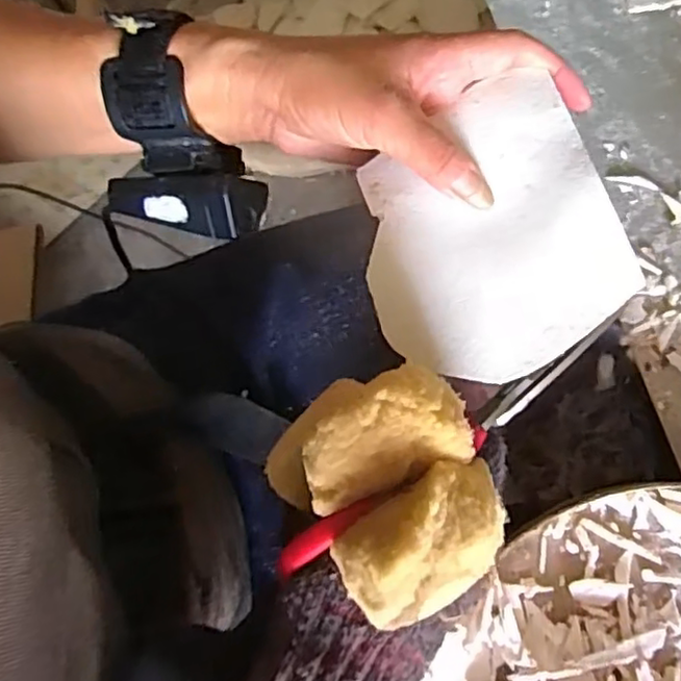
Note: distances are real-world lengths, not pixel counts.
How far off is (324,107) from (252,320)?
212 mm

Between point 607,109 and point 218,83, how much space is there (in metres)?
0.276

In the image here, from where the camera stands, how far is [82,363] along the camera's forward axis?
42.2cm

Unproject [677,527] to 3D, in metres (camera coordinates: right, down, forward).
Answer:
(0.188, 0.103, 0.360)

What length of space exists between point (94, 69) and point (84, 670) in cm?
23.3

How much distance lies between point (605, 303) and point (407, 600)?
139 mm

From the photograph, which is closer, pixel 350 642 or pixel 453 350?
pixel 350 642

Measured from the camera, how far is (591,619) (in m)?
0.368

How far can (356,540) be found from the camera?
0.767 ft

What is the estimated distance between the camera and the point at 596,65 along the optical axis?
428 mm

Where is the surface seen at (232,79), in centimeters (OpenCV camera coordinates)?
(-4.4, -11.1, 28.2)

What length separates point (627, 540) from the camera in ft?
1.216

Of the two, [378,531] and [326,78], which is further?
[326,78]

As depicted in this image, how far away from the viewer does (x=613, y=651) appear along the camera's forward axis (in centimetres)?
35.4

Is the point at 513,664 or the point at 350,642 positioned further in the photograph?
the point at 513,664

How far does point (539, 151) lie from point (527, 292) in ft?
0.211

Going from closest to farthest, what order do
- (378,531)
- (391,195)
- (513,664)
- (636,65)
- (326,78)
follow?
(378,531) < (326,78) < (391,195) < (513,664) < (636,65)

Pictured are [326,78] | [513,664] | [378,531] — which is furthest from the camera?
[513,664]

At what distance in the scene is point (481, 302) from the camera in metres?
0.283

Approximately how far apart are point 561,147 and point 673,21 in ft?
0.795

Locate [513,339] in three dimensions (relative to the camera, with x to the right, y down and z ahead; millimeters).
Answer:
(75, -1, 277)

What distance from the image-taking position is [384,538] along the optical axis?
0.226m

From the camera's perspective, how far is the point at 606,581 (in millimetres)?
367
